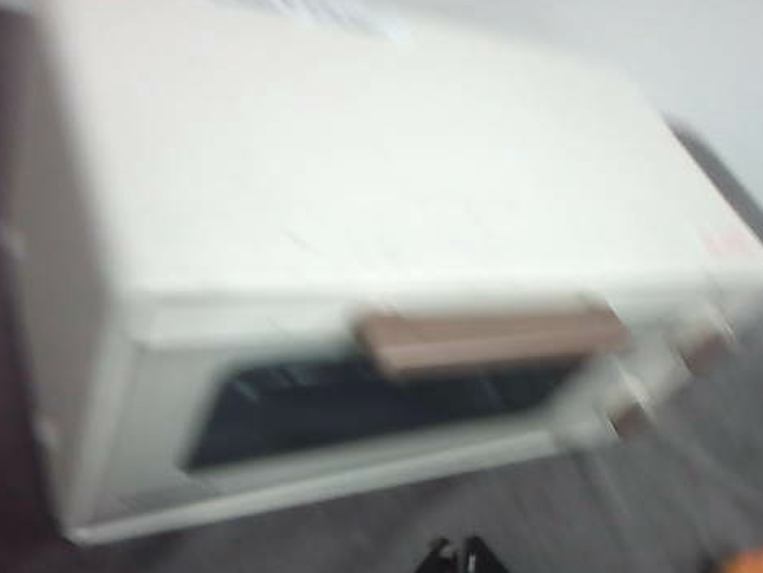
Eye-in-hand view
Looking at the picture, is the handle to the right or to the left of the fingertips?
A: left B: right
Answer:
A: left
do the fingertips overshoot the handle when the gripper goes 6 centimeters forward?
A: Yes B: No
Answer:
B: No
